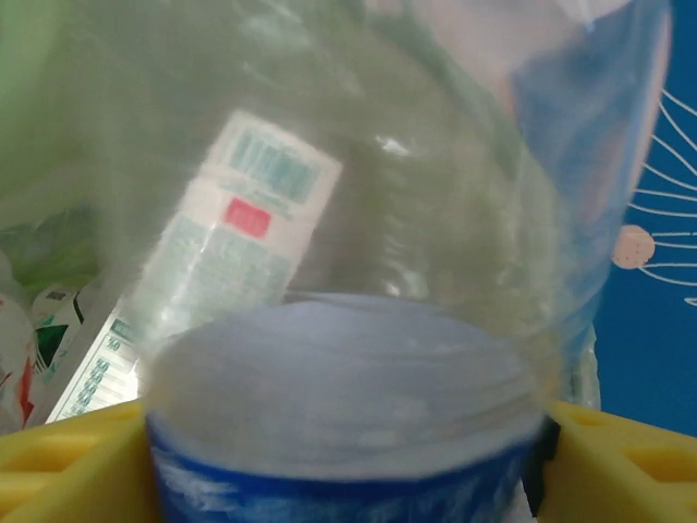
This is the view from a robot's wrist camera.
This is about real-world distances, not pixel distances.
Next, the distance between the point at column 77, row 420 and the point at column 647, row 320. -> 38.9 cm
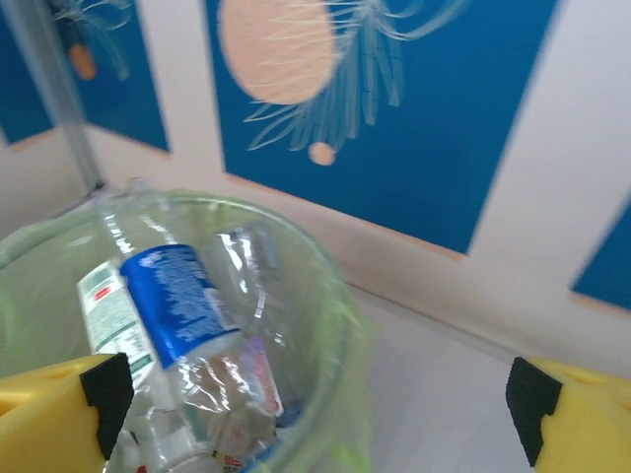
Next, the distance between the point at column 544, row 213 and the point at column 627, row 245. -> 8.7 cm
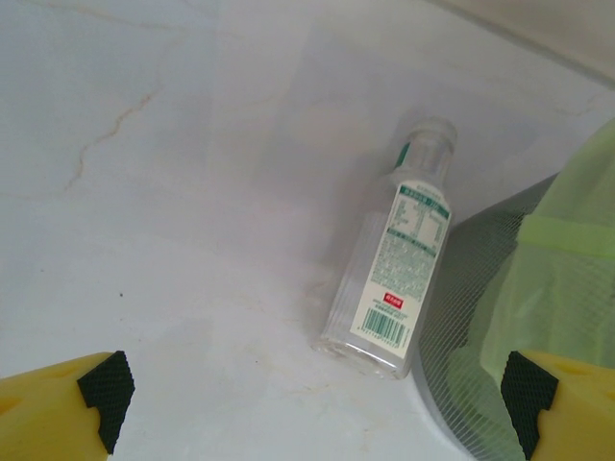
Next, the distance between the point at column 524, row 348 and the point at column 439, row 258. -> 8.7 cm
